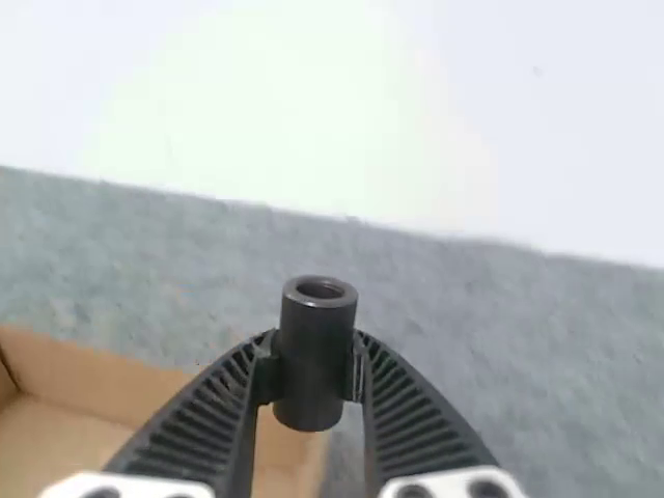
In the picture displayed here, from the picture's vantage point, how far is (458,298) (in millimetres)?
292

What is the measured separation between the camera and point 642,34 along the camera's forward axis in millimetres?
250

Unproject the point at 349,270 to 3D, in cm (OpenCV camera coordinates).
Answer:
(0.4, 1.3, 30.2)

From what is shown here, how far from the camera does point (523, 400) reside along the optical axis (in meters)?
0.24

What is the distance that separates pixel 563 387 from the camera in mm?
246

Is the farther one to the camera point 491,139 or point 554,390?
point 491,139

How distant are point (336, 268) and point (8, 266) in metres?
0.19

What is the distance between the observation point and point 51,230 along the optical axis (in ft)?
0.98

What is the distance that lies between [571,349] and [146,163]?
302 mm

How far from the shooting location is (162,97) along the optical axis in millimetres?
303

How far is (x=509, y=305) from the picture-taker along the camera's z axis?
0.958 feet

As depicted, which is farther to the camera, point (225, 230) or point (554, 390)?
point (225, 230)

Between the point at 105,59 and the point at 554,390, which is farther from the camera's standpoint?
the point at 105,59

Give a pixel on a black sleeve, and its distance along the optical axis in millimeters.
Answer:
[316,311], 107 millimeters

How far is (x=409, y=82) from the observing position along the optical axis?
282 millimetres

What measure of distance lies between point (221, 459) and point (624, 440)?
0.22 meters

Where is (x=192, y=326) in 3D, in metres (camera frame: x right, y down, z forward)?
(-0.081, 0.041, 0.252)

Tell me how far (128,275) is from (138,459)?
0.22m
